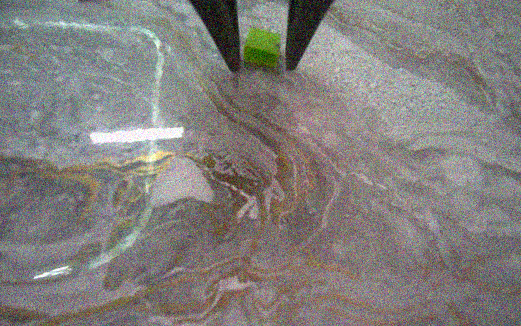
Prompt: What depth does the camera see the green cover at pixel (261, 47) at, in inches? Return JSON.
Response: {"answer_in": 3.7}

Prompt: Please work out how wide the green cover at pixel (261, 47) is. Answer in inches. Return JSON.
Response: {"answer_in": 0.7}

